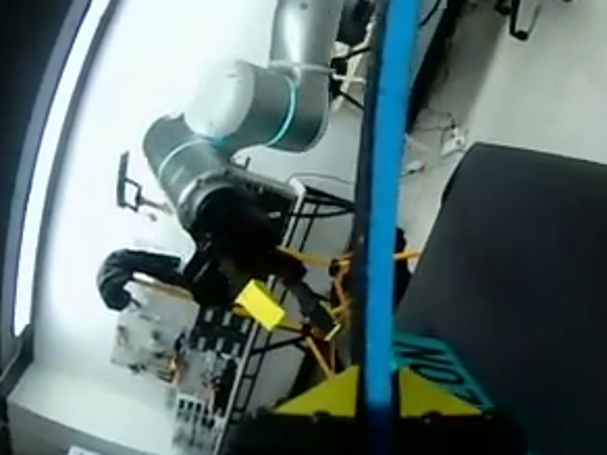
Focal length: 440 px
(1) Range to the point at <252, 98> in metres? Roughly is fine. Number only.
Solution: 0.5
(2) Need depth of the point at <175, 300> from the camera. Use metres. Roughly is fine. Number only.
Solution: 3.2
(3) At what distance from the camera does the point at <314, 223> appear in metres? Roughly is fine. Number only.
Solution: 3.2
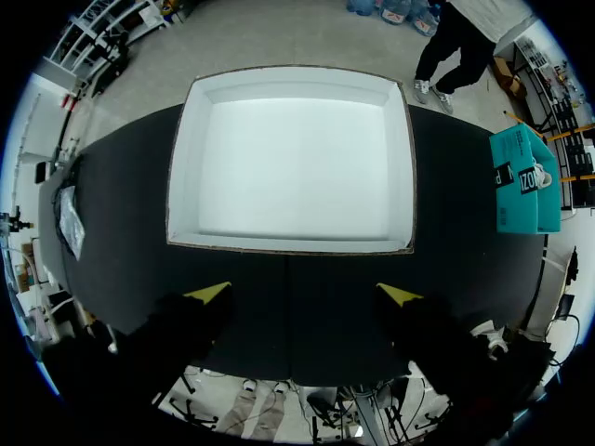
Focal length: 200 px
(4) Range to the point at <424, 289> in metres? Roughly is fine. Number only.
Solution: 0.4
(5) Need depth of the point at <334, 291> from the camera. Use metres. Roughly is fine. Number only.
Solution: 0.4
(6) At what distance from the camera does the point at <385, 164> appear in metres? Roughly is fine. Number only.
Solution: 0.3
